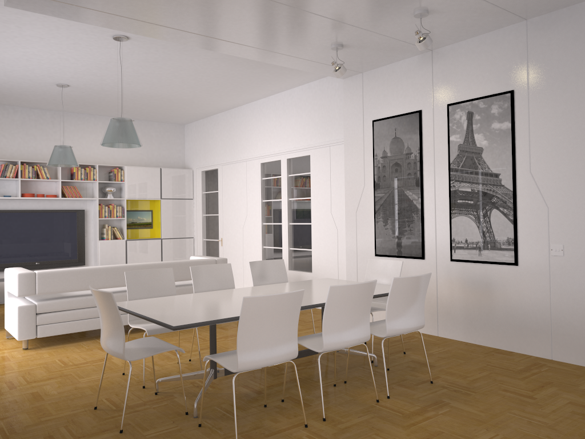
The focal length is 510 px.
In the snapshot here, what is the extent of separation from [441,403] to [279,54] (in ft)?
13.6

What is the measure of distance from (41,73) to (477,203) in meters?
6.11

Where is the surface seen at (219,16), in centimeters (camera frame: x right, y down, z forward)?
(-70, -183, 482)

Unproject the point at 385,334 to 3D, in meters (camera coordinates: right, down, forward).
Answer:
(0.73, 0.98, 3.95)

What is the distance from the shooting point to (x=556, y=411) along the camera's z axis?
3573 millimetres

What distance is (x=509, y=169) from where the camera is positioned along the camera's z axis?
516 cm

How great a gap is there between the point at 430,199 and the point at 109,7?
12.9 feet

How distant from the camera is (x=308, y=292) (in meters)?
4.57

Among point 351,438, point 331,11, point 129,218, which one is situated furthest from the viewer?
point 129,218

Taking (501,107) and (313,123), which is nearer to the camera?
(501,107)

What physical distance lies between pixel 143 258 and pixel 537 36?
316 inches

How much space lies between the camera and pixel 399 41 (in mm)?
5590

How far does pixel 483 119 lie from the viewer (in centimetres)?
539

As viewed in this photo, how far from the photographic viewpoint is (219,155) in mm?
10113

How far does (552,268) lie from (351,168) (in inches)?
115

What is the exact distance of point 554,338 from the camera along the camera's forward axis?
4829 mm

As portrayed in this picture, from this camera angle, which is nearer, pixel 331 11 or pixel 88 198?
pixel 331 11

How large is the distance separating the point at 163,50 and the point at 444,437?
528 cm

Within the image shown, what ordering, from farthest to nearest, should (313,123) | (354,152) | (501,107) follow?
(313,123) → (354,152) → (501,107)

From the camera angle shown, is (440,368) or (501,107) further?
(501,107)

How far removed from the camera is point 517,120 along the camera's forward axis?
5.11 meters

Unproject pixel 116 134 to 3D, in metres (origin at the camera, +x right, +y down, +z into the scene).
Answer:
(-1.95, -0.82, 5.61)

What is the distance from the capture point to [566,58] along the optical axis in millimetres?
4740
